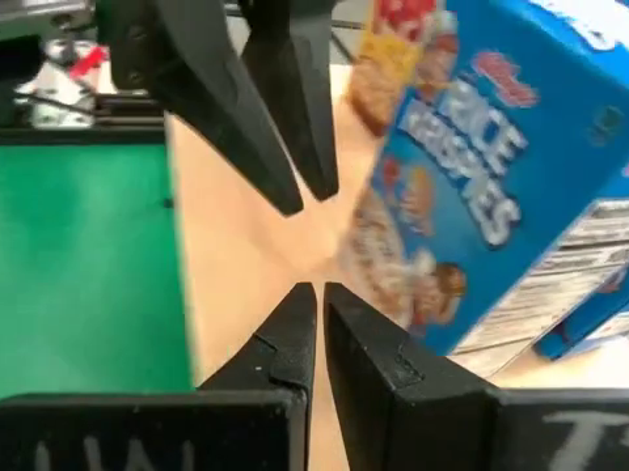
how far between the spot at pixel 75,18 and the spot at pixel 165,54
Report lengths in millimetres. 28 millimetres
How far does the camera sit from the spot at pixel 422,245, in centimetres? 14.0 centimetres
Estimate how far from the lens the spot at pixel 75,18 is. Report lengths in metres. 0.120 metres
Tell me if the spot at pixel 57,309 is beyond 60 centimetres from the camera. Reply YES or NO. NO
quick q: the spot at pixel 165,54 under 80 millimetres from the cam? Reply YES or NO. NO
